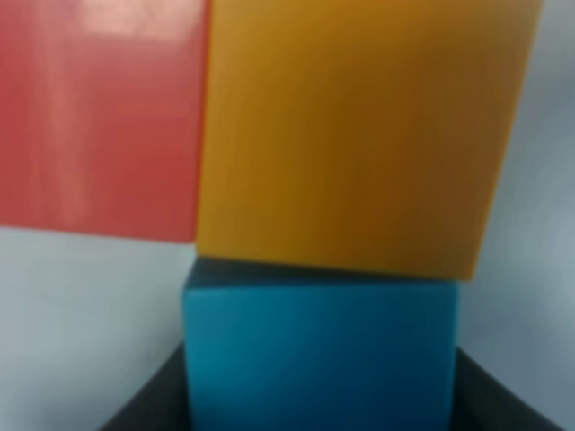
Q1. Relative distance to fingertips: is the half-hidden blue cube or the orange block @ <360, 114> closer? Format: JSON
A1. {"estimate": "half-hidden blue cube"}

